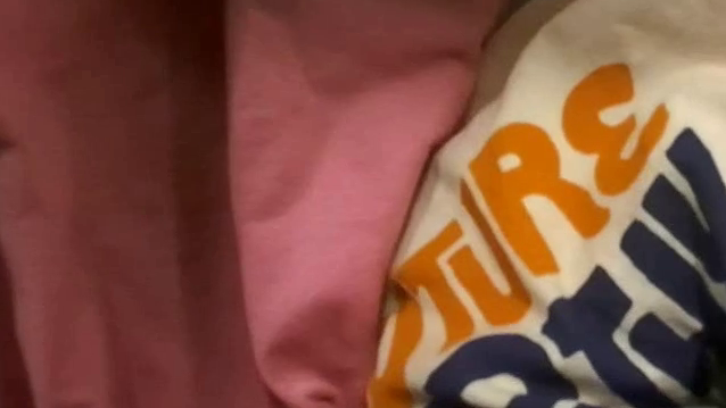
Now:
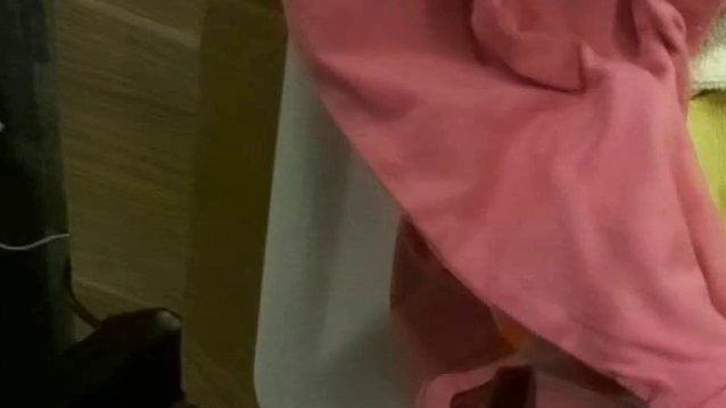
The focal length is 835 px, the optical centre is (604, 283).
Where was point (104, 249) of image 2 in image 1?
out of view
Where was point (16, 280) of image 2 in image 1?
out of view
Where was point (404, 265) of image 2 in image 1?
out of view
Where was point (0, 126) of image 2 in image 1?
out of view
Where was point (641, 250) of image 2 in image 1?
out of view
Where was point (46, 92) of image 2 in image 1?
out of view
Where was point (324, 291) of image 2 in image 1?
out of view
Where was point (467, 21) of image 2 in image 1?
out of view
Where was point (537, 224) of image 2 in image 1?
out of view
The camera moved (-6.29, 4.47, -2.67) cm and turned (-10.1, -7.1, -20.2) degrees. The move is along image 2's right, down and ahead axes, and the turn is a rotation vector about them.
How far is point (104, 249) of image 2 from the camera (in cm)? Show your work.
In image 1: out of view, so can't triangulate
Estimated depth: about 78.4 cm
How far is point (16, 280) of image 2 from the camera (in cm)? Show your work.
In image 1: out of view, so can't triangulate
Estimated depth: about 190.0 cm
